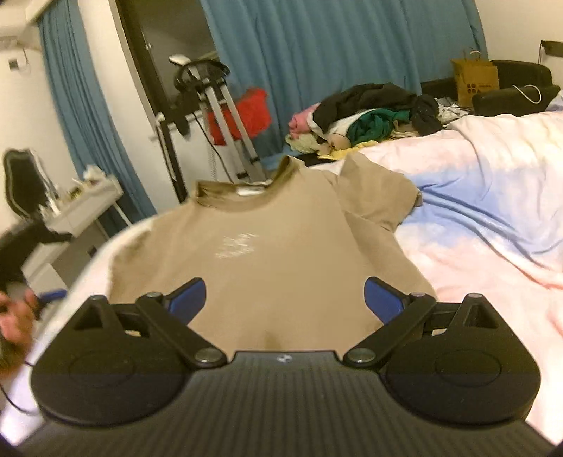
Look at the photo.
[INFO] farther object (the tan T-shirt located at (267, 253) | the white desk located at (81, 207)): the white desk
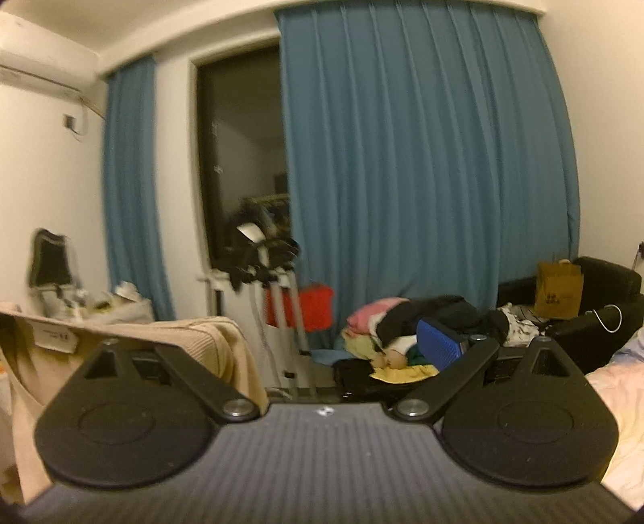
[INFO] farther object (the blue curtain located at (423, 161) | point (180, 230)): point (180, 230)
